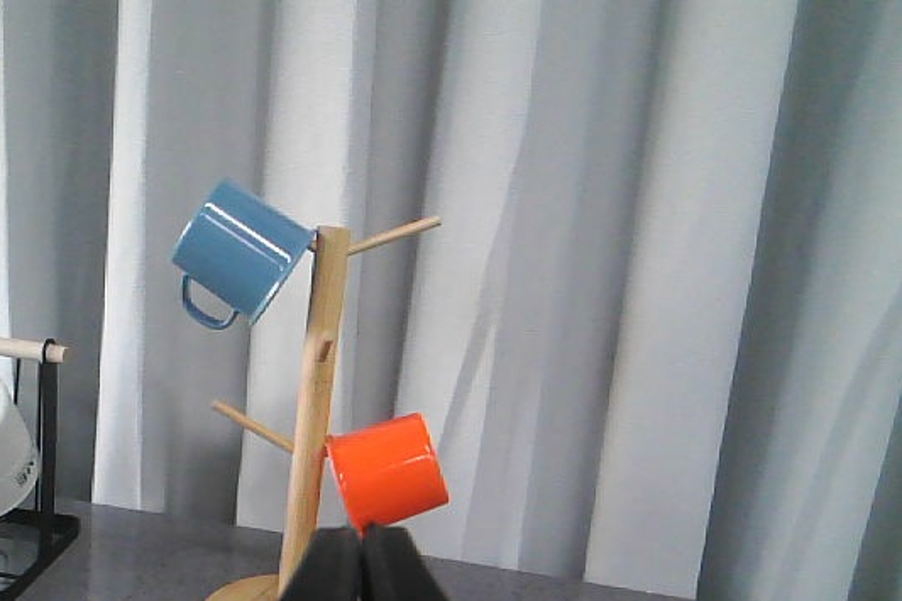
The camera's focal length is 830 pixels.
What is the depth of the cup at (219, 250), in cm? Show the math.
Real size ≈ 6.7 cm
Edges: (185, 227), (277, 291)
Size in pixels = √((277 − 185)² + (291 − 227)²) = 112 px
Depth = focal length × real size ÷ size in pixels = 830 × 6.7 ÷ 112 = 49.7 cm
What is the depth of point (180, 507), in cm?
79.0
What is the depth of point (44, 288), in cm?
75.1
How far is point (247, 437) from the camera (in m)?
0.755
